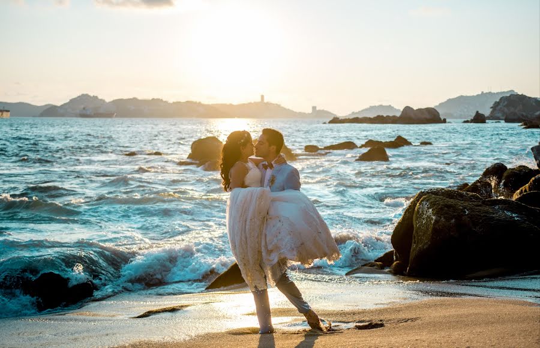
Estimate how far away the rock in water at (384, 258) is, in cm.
903.9
